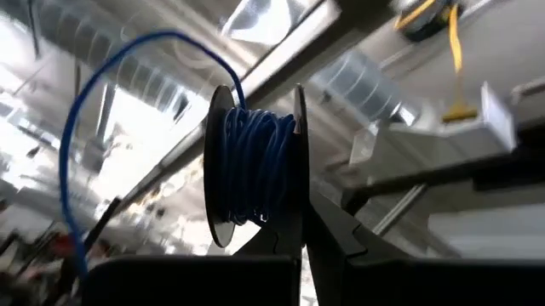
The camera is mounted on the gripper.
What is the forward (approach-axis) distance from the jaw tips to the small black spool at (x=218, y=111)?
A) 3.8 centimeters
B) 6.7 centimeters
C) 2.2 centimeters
C)
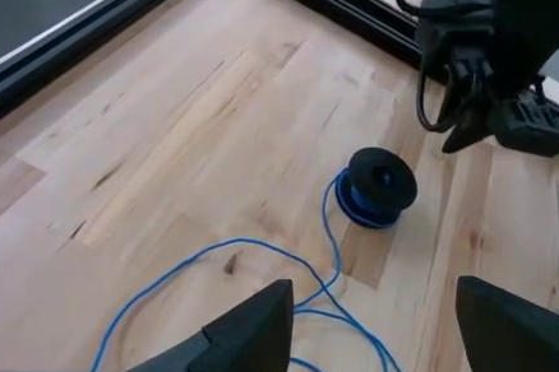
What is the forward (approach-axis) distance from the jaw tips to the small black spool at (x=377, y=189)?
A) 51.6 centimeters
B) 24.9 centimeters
B)
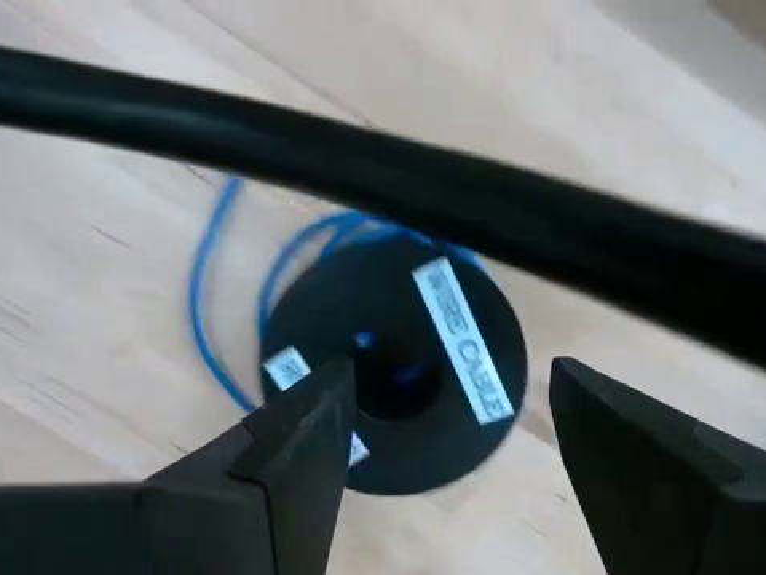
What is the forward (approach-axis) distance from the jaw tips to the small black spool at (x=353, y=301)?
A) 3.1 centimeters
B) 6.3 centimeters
A)
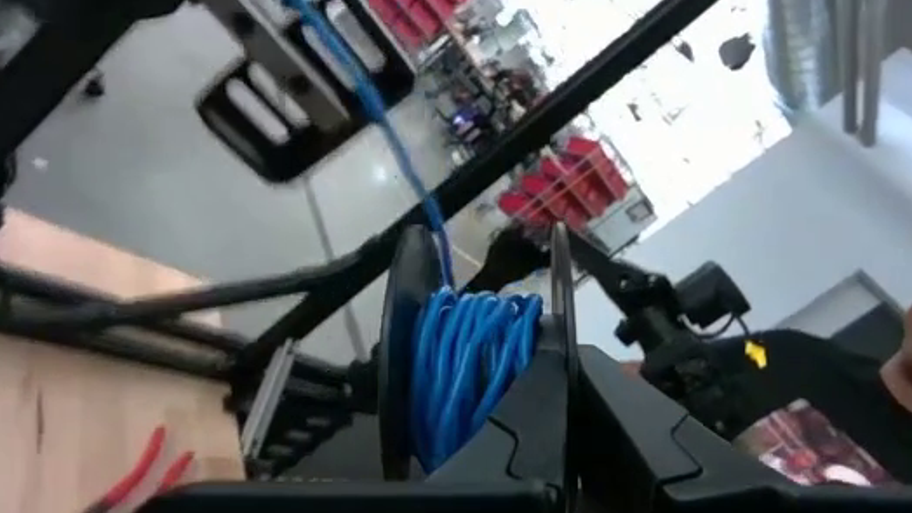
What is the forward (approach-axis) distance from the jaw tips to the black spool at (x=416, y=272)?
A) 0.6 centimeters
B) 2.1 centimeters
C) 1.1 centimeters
B)
